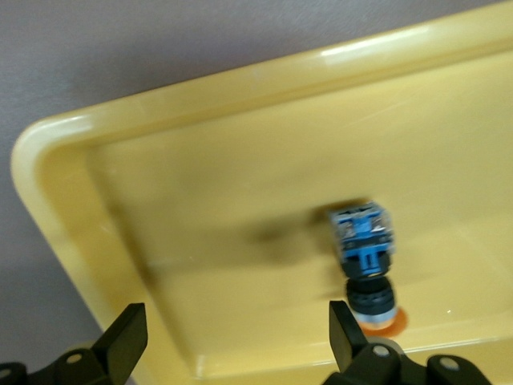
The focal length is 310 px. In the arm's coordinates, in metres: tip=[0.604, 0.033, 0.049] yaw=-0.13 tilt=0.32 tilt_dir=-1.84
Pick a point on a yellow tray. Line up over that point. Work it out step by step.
Yellow tray: pixel (177, 198)
Spot straight below the gripper: (245, 247)
Gap right in the image ≈ -0.043 m
Gap up in the image ≈ 0.038 m
Image right, in the arm's axes = (cos(yaw), sin(yaw)) = (cos(-0.13), sin(-0.13)) = (0.992, -0.130)
Image up, in the arm's axes = (-sin(yaw), cos(yaw)) = (0.130, 0.992)
Move = gap right × image right + gap up × image up = -0.043 × (0.992, -0.130) + 0.038 × (0.130, 0.992) = (-0.038, 0.043) m
Goal = tip + move = (0.604, 0.033) + (-0.038, 0.043) = (0.566, 0.076) m
Distance to move = √((-0.038)² + 0.043²) = 0.057 m
Lined up to begin with (within 0.02 m)? 0.057 ≥ 0.02, so no
